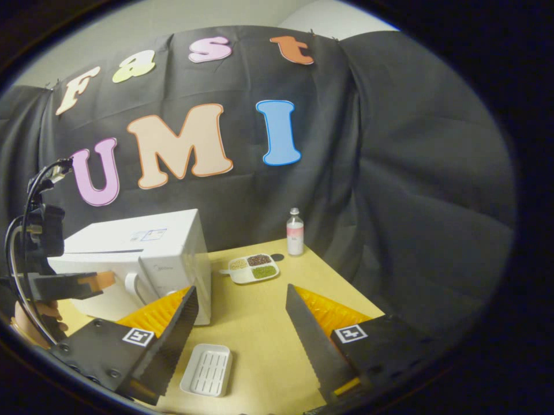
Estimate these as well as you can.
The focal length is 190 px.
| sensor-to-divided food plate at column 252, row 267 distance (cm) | 57 |
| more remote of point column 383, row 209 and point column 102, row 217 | point column 383, row 209 |
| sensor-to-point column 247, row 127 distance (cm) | 61 |
